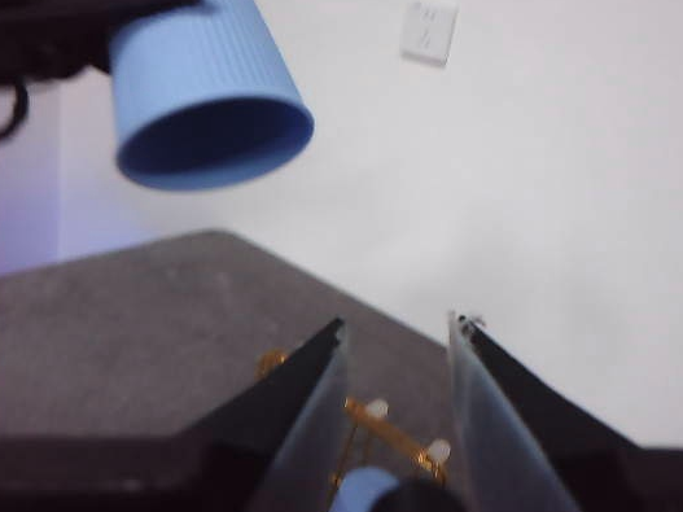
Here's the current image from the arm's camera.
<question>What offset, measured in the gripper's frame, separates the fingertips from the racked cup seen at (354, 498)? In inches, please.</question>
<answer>1.8 to the left, then 12.7 down, then 10.1 forward</answer>
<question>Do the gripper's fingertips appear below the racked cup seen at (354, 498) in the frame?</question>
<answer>no</answer>
